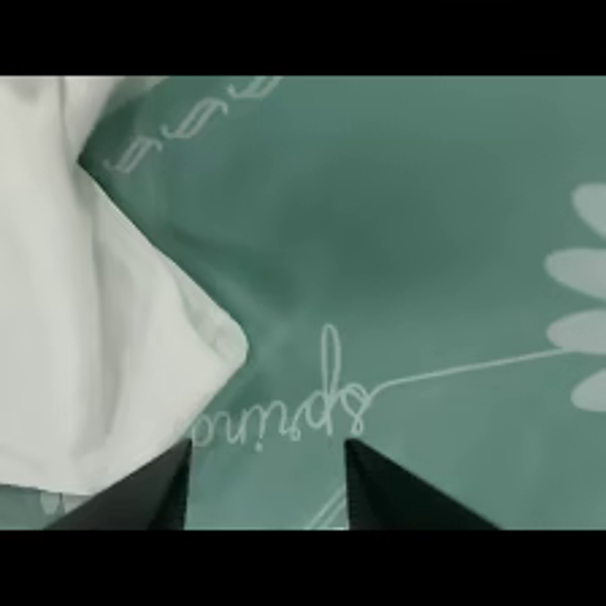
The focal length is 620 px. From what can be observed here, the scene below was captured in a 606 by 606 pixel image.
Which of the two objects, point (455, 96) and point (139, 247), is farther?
point (139, 247)

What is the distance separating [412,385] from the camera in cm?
22.8

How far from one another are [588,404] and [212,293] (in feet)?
0.486

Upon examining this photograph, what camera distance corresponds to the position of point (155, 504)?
15.0 cm

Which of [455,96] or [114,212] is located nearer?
[455,96]

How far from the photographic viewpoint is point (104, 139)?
27.0cm

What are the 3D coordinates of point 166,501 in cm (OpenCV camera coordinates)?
(-2.5, 4.3, 16.0)

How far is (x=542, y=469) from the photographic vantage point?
0.700ft

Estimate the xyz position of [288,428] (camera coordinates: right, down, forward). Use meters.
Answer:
(0.011, 0.039, 0.264)

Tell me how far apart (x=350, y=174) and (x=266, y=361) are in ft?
0.279

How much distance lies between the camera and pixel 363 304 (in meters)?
0.229

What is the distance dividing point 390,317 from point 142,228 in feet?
0.392

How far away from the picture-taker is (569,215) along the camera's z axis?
0.605 ft

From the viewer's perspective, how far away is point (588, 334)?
7.59 inches

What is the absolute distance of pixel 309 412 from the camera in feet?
0.840

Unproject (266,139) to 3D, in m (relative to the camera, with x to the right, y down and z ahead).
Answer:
(0.001, -0.074, 0.232)

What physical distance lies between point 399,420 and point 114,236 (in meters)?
0.148

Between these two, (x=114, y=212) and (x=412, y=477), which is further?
(x=114, y=212)

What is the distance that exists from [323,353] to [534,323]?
0.079m

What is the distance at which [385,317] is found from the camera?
226 mm

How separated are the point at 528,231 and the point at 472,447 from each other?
3.13 inches
